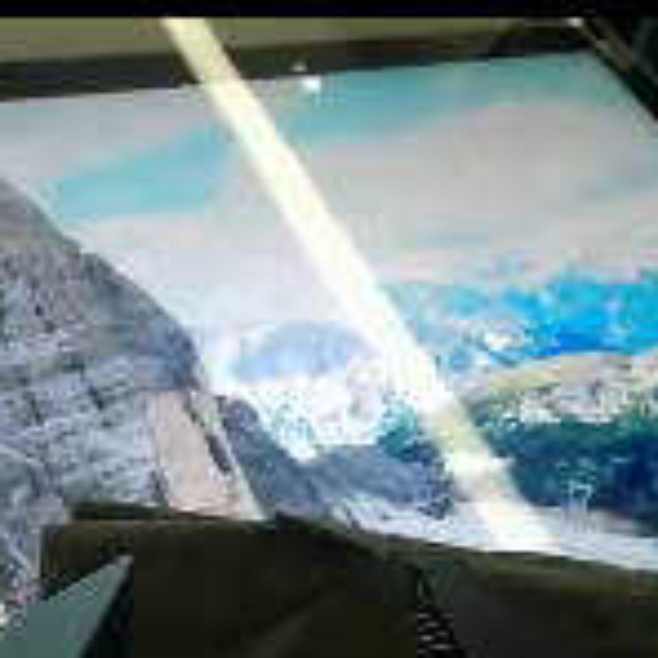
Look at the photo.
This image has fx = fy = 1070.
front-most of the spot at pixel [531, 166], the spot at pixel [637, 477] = the spot at pixel [637, 477]
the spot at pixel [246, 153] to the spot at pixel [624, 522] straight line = 43.0 centimetres
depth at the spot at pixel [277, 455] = 72.3 centimetres
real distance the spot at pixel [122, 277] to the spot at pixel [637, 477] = 41.0 centimetres
